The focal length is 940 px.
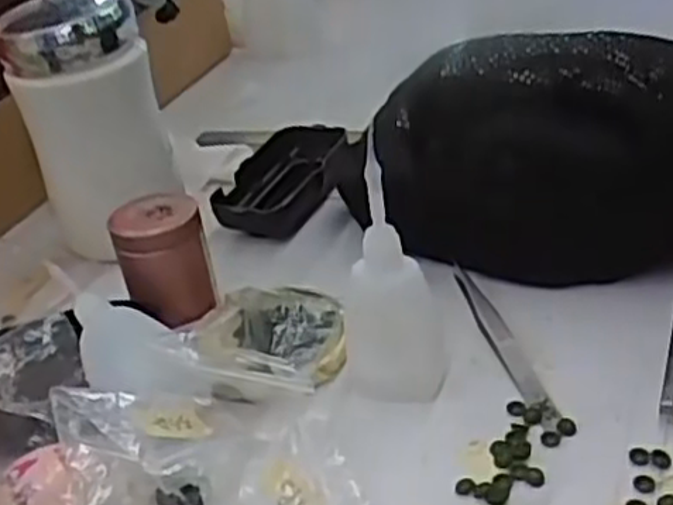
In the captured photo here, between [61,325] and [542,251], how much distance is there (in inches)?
9.22

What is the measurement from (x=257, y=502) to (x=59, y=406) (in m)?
0.087

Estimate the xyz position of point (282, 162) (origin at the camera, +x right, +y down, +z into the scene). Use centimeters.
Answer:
(-3.5, -5.9, 62.5)

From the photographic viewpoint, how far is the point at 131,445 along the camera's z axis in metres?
0.351

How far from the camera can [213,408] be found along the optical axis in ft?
1.327

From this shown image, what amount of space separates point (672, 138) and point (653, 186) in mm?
23

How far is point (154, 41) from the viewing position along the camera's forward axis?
2.903 ft

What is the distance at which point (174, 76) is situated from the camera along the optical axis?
93.1 cm

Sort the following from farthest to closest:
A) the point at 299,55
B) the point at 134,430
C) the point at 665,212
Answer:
the point at 299,55 → the point at 665,212 → the point at 134,430

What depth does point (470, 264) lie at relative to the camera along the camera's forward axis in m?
0.488

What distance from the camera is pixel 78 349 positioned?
0.438 metres

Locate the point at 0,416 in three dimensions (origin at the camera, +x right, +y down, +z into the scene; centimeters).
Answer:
(-14.6, 7.2, 40.9)

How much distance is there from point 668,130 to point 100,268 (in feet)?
1.046

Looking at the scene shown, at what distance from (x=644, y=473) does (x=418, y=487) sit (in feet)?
0.290

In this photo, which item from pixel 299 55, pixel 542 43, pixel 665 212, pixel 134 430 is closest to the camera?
pixel 134 430

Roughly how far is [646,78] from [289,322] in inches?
8.17

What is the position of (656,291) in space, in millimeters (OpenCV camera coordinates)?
(160, 19, 465)

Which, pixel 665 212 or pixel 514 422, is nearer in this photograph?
pixel 514 422

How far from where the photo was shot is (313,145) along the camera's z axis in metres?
0.626

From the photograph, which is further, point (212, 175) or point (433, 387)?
point (212, 175)

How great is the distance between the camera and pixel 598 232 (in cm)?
44.9

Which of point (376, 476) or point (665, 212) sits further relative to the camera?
point (665, 212)

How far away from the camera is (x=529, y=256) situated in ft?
1.530
